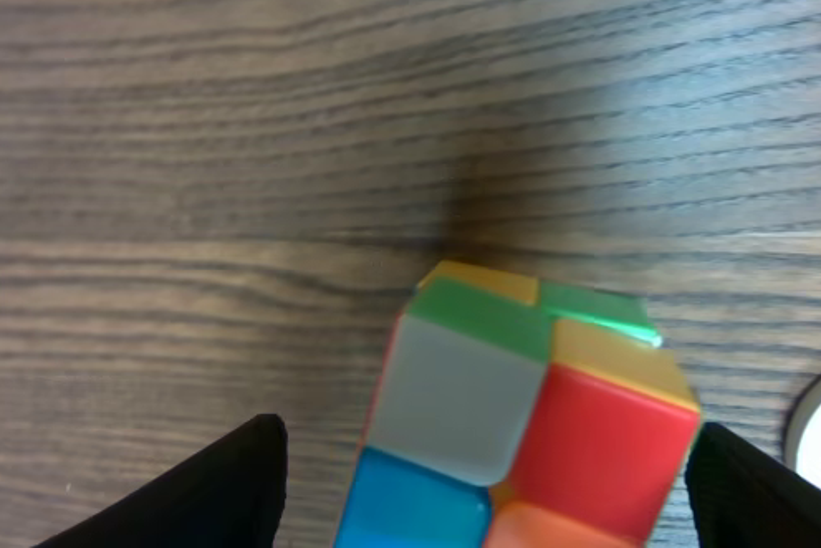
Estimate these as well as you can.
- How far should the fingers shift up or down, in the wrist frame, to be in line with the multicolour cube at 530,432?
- up by 0.3 inches
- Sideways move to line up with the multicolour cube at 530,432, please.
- right by 0.3 inches
